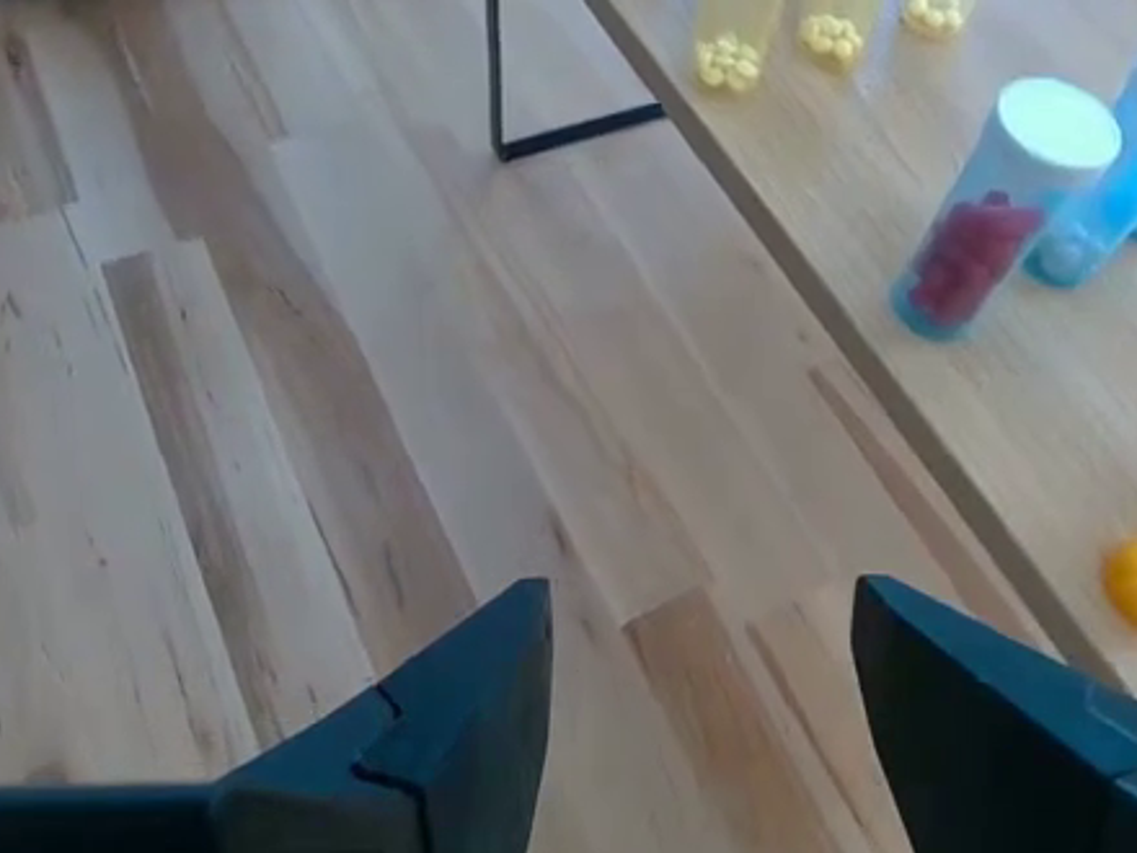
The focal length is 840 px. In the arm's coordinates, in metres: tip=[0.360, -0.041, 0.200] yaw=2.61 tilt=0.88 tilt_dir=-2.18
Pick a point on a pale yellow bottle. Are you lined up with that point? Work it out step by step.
Pale yellow bottle: pixel (732, 73)
Where the gripper would land if lowered vertically: (613, 815)
Gap right in the image: about 0.022 m
Gap up in the image: about 0.188 m
Image right, in the arm's axes = (cos(yaw), sin(yaw)) = (cos(2.61), sin(2.61)) = (-0.862, 0.507)
Image up, in the arm's axes = (-sin(yaw), cos(yaw)) = (-0.507, -0.862)
Move = gap right * image right + gap up * image up = 0.022 * (-0.862, 0.507) + 0.188 * (-0.507, -0.862) = (-0.114, -0.151) m
Target = tip + move = (0.360, -0.041) + (-0.114, -0.151) = (0.246, -0.192) m
Length of the move = sqrt((-0.114)^2 + (-0.151)^2) = 0.189 m
Lined up (within 0.02 m)? 0.189 >= 0.02, so no
